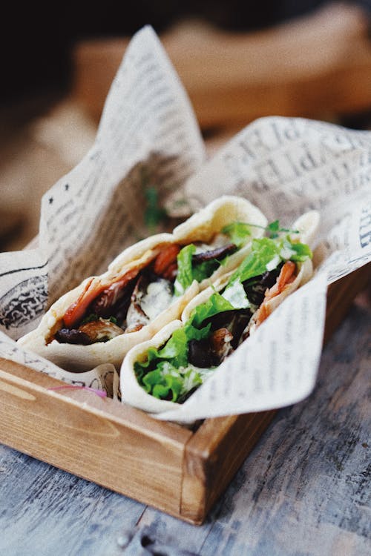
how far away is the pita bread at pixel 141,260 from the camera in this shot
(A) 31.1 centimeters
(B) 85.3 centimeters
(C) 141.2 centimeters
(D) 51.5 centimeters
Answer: (D)
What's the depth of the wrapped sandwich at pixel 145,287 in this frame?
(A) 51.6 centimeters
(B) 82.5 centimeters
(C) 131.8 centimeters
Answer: (A)
